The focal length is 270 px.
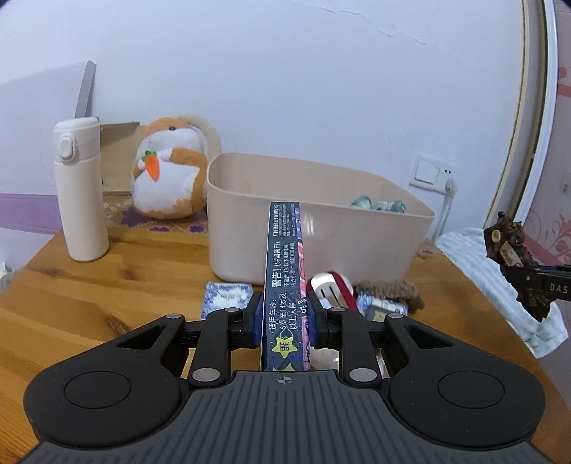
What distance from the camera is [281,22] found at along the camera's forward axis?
42.0 cm

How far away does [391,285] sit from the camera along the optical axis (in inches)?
11.34

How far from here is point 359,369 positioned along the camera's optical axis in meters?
0.06

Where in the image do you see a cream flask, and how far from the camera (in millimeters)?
(82, 190), 243 millimeters

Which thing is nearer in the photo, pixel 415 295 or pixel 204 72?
pixel 415 295

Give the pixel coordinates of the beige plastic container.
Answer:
[304, 229]

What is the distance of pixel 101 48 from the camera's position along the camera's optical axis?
37.1 centimetres

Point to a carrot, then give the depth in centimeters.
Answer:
[153, 166], 35.9 centimeters

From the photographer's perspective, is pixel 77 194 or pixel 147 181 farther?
pixel 147 181

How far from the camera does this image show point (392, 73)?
0.49 meters

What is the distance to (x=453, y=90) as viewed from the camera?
1.704 feet

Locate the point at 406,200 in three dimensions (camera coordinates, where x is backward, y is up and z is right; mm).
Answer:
(-390, 54, 193)

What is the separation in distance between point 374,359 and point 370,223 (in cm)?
22.5

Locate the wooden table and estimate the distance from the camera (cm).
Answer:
[89,302], 22.7 cm

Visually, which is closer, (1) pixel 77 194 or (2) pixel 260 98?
(1) pixel 77 194

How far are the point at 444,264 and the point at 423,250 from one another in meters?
0.06

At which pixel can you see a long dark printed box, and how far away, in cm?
(283, 272), 14.2 cm

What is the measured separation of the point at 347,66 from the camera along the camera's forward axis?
481 millimetres

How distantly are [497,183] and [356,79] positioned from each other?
1.992 feet

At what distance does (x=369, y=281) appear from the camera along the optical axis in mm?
303

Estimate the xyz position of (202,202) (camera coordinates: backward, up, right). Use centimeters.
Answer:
(-40.4, 4.9, -13.0)

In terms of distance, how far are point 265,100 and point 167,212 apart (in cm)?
30.1
